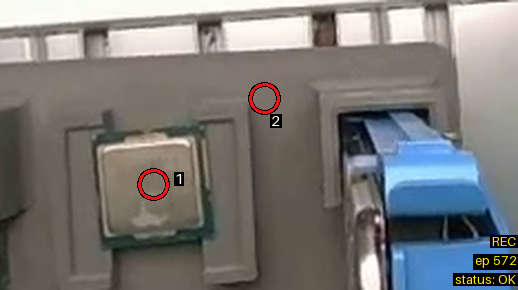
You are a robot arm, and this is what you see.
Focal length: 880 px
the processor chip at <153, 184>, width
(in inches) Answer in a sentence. Edge to edge, the processor chip at <153, 184> spans 1.3 inches.
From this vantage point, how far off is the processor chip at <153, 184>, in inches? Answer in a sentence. Measured from the camera, the processor chip at <153, 184> is 11.2 inches away.
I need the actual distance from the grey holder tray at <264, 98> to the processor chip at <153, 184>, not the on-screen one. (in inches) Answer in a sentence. The vector from the grey holder tray at <264, 98> to the processor chip at <153, 184> has a length of 1.8 inches.
